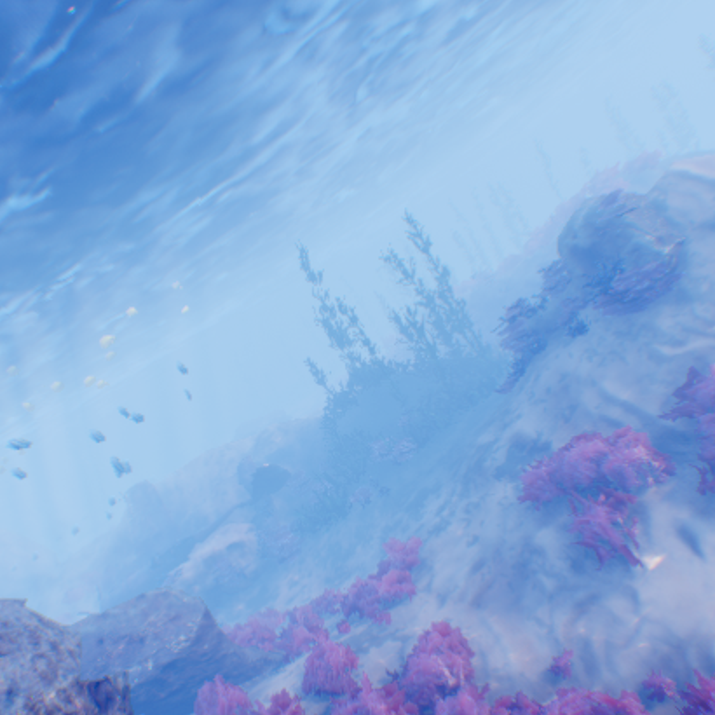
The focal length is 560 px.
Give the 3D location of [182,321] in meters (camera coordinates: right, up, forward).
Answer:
(-16.78, 3.03, 53.36)

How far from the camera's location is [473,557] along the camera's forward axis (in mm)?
11532

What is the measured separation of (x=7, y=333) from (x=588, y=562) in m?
24.9

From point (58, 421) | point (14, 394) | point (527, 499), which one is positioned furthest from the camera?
point (58, 421)

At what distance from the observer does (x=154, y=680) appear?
10.8 metres

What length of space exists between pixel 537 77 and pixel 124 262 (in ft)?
127

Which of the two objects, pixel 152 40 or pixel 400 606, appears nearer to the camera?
pixel 400 606

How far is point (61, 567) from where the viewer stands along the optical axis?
3238 cm

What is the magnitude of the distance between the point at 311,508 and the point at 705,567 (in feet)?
54.0

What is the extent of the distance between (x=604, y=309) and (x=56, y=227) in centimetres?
1608

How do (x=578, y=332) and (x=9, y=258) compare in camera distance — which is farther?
(x=9, y=258)

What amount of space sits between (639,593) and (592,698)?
6.59 ft

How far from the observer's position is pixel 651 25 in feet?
206

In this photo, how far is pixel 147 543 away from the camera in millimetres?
26191

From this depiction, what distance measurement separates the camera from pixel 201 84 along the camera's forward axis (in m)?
15.7

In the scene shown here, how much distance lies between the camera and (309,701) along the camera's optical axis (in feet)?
29.0

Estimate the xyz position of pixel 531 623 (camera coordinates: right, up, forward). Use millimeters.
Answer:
(2957, -4577, 9112)

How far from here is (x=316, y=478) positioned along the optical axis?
2246 centimetres

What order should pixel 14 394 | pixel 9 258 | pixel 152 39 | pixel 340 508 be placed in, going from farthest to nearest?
pixel 14 394, pixel 340 508, pixel 9 258, pixel 152 39

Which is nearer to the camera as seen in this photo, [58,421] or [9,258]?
[9,258]

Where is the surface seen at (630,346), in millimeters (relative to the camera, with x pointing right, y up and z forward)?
(5916, 132, 12636)

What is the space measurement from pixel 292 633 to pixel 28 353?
80.5 ft

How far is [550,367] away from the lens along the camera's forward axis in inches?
561
